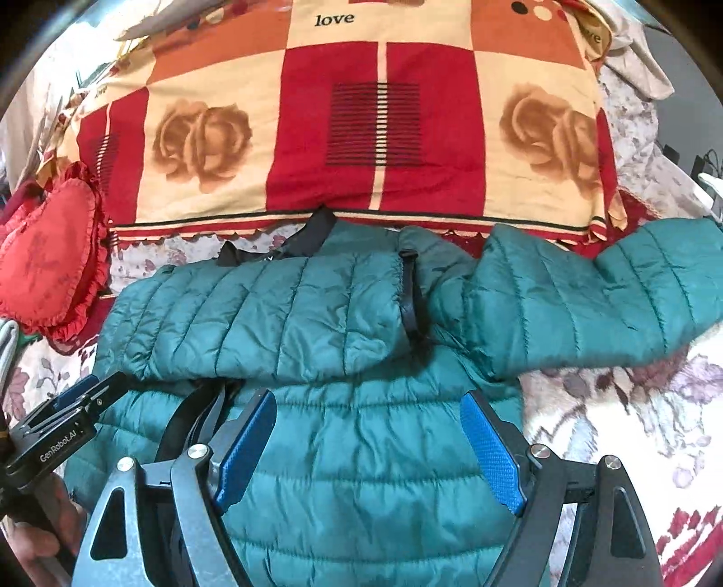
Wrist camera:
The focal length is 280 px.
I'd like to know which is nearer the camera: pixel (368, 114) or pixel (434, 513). Pixel (434, 513).
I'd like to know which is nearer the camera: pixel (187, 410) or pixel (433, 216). Pixel (187, 410).
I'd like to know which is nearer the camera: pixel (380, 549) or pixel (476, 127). Pixel (380, 549).
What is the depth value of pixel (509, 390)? Around 0.159 meters.
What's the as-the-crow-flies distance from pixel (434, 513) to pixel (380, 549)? Around 0.035 meters.
